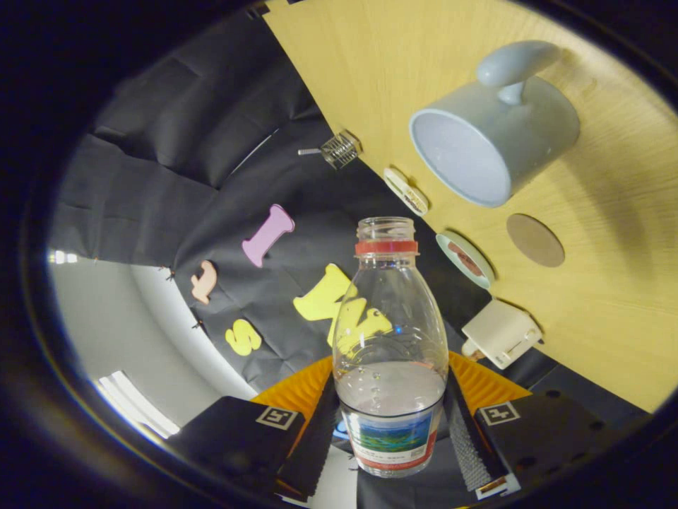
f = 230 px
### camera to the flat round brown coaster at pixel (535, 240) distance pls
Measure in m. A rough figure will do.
0.22 m

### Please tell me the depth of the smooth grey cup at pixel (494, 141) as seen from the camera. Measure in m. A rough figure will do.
0.07 m

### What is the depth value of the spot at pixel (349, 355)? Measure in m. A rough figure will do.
0.10 m

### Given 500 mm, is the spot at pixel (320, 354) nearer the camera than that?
no

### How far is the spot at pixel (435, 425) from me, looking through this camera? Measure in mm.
84 mm

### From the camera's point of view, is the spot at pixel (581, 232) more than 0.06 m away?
yes

